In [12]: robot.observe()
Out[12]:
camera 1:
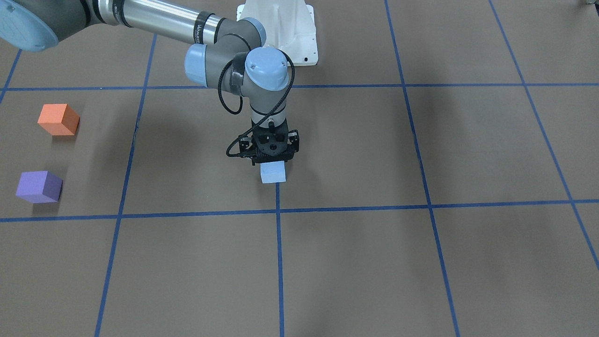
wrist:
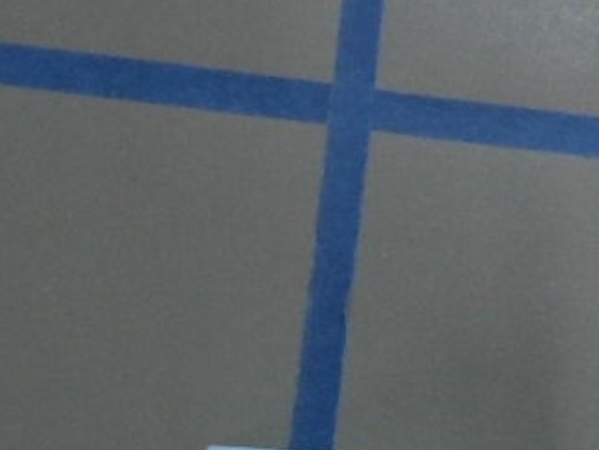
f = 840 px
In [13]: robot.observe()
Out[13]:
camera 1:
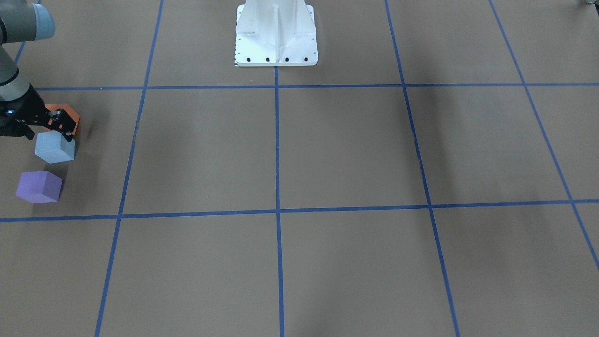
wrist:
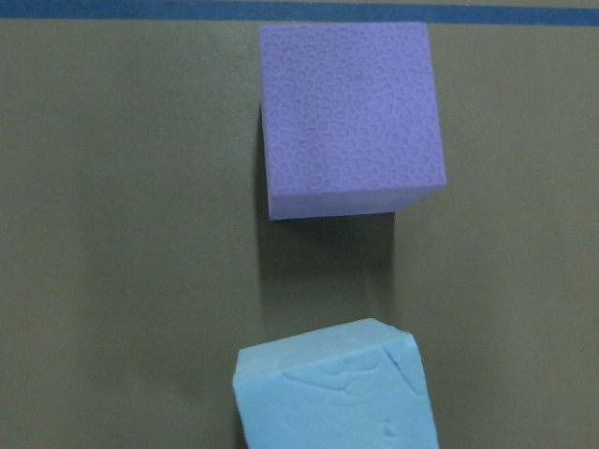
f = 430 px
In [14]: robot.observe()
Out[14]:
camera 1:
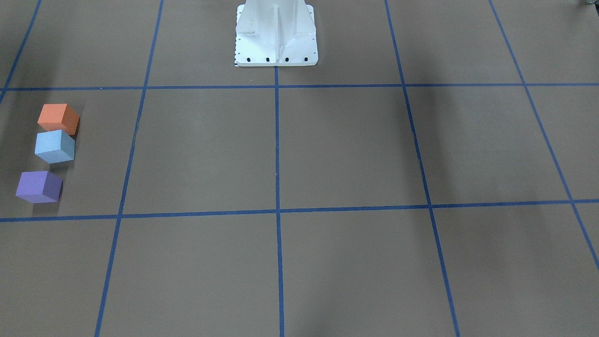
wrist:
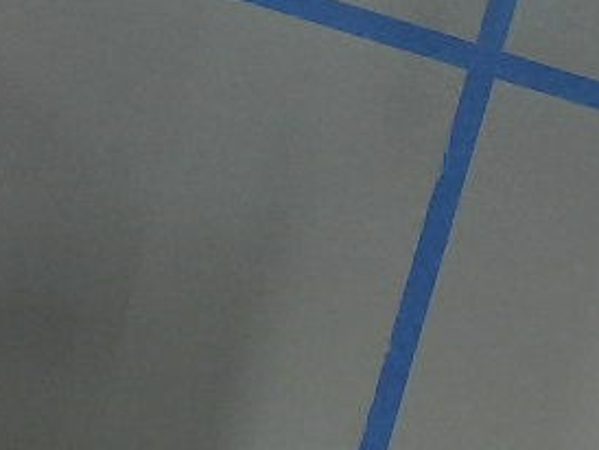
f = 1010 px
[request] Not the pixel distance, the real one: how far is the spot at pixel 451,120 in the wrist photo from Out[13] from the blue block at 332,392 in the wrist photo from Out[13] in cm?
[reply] 14.4
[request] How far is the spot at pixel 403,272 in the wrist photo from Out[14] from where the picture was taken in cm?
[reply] 35.1
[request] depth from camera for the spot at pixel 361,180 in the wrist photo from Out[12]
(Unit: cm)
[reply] 18.9
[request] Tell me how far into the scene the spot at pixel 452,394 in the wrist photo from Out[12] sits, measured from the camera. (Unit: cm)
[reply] 18.2
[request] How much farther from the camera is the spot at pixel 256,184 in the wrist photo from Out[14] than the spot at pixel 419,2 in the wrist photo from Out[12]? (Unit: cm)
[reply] 16.1
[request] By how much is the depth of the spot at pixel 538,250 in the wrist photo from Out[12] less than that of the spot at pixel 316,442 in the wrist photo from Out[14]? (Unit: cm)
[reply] 15.9
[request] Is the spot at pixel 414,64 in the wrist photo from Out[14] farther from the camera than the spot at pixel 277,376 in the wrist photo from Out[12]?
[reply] Yes.
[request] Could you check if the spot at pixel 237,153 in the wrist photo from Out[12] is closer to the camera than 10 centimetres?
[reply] No.
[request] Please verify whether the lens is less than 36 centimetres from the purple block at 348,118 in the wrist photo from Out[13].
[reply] Yes.
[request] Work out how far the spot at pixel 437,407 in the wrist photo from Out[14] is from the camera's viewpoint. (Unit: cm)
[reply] 34.6
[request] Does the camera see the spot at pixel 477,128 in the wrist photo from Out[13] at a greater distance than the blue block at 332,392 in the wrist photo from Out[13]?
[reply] Yes.
